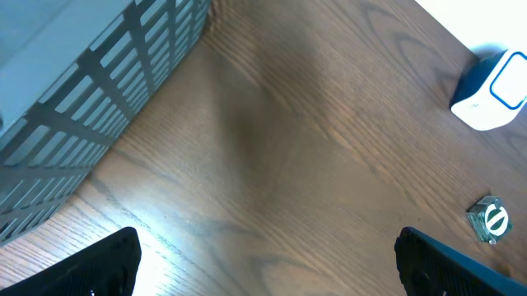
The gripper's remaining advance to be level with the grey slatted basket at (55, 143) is 9.5 centimetres.
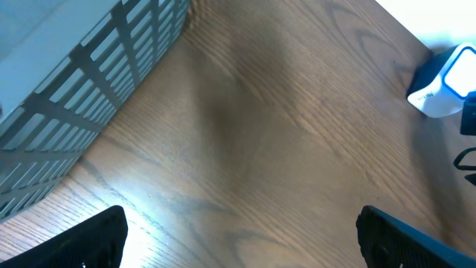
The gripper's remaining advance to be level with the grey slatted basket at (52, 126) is 9.8 centimetres.
